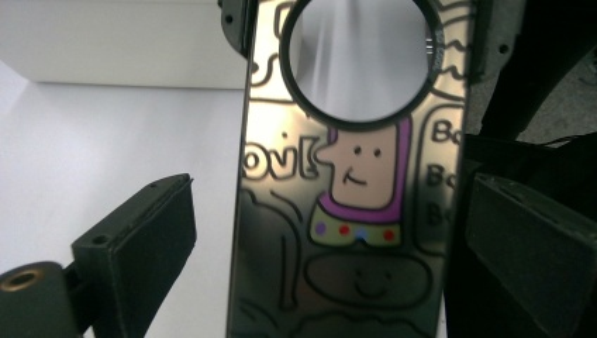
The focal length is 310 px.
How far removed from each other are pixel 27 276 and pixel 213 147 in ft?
0.67

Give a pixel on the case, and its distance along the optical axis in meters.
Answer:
(352, 211), 0.109 meters

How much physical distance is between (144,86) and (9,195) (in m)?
0.14

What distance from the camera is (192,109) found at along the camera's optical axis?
0.878ft

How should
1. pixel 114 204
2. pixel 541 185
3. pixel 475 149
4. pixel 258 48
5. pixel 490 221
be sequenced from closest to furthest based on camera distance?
pixel 490 221 < pixel 258 48 < pixel 114 204 < pixel 541 185 < pixel 475 149

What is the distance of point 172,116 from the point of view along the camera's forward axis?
0.870ft

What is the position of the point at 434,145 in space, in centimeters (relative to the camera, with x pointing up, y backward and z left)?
(0.8, -10.4, -4.6)

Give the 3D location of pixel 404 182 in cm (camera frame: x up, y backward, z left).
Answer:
(-0.5, -10.6, -3.7)

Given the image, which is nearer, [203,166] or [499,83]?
[203,166]

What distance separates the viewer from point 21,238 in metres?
0.22

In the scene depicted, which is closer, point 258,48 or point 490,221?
point 490,221

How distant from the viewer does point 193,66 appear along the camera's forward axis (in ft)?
0.81

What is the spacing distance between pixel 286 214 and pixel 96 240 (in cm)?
6.4

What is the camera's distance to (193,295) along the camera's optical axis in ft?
0.65

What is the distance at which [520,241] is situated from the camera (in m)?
0.07

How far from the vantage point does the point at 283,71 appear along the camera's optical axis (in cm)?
10.7

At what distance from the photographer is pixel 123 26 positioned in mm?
214

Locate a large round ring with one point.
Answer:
(361, 59)

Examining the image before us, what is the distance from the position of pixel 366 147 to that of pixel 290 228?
4.0 cm
